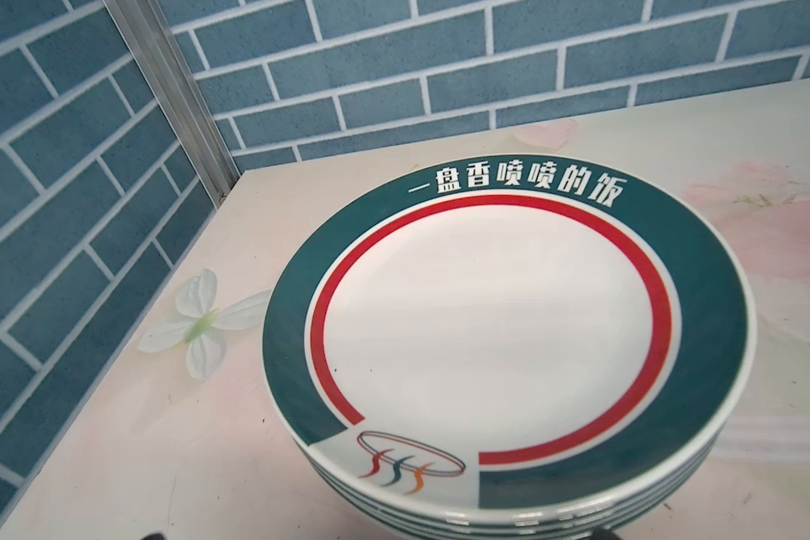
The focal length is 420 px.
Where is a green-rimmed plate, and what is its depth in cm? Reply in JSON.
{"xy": [511, 317], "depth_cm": 20.7}
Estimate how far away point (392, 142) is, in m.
0.456
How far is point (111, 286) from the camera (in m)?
0.375
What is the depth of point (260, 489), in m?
0.209
